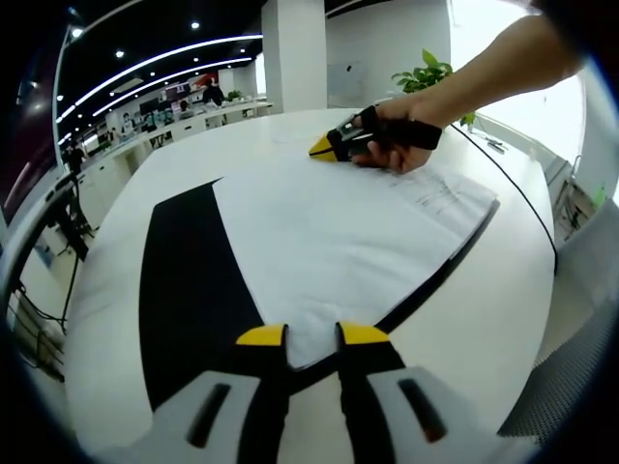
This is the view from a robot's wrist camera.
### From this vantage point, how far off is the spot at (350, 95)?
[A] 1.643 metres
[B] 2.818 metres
B

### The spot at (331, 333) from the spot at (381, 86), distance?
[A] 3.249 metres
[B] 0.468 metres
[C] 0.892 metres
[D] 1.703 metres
A

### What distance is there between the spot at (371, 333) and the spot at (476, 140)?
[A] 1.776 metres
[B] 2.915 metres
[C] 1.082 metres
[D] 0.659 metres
C

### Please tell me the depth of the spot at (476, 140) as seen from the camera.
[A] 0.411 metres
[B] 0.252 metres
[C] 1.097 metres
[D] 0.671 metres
D

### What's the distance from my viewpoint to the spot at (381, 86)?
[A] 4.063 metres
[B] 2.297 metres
B

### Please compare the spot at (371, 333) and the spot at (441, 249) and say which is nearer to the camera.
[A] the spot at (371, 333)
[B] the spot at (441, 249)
A

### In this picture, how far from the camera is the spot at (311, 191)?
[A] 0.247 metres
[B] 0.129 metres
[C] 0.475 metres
A

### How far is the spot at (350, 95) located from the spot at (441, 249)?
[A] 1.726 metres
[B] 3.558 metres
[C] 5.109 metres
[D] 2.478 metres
B

